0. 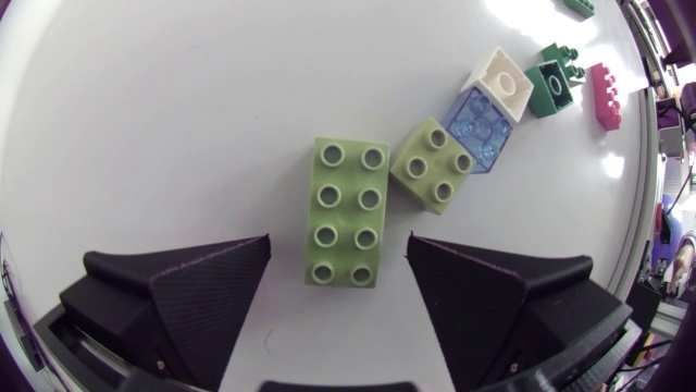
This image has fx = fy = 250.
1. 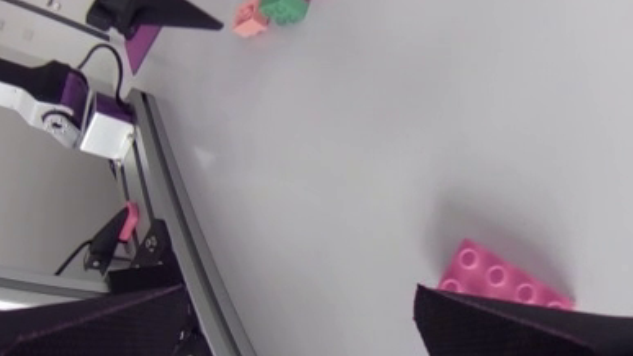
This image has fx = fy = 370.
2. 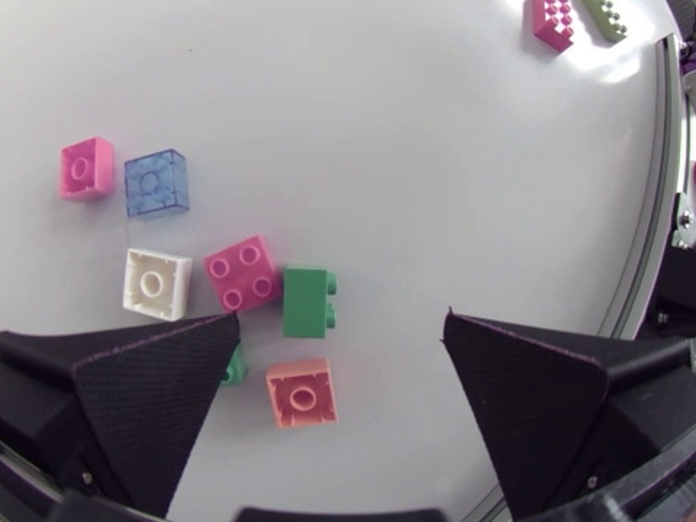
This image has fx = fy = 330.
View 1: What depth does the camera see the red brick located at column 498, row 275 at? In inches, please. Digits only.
5.8
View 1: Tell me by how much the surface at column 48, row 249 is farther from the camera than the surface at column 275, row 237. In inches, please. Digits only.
50.6
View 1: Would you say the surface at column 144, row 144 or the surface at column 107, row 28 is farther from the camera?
surface at column 144, row 144
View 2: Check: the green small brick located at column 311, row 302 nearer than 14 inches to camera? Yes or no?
yes
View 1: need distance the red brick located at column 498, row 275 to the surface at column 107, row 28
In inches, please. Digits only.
11.4
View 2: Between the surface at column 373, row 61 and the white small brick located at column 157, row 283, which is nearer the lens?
white small brick located at column 157, row 283
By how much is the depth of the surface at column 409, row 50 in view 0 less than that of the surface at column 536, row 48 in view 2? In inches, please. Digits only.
2.6
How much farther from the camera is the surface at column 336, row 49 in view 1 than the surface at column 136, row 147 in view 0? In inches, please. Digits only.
6.4
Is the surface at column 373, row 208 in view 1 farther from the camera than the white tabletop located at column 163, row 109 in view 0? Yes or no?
yes
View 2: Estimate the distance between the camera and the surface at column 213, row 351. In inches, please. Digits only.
3.6
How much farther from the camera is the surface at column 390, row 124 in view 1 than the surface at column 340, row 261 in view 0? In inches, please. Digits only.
5.2
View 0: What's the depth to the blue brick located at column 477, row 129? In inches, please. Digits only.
4.0
